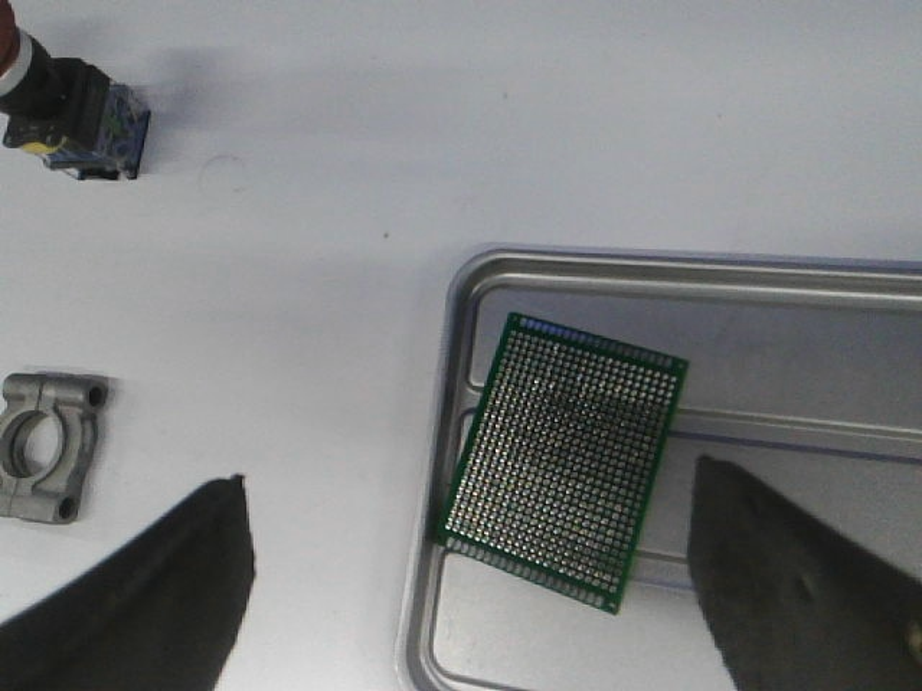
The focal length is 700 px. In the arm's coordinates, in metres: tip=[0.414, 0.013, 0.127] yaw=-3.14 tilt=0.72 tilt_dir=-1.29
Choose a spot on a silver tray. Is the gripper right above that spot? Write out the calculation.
Silver tray: pixel (801, 392)
Going straight down, the gripper lands at: (552, 541)
Offset right in the image ~ 0.077 m
Offset up in the image ~ 0.040 m
Image right, in the arm's axes = (cos(yaw), sin(yaw)) = (cos(-3.14), sin(-3.14)) = (-1.000, -0.002)
Image up, in the arm's axes = (-sin(yaw), cos(yaw)) = (0.002, -1.000)
Move = offset right * image right + offset up * image up = 0.077 * (-1.000, -0.002) + 0.040 * (0.002, -1.000) = (-0.077, -0.040) m
Target = tip + move = (0.414, 0.013) + (-0.077, -0.040) = (0.337, -0.027) m
Length of the move = sqrt((-0.077)**2 + (-0.040)**2) = 0.087 m
Lined up (within 0.02 m)? 0.087 >= 0.02, so no
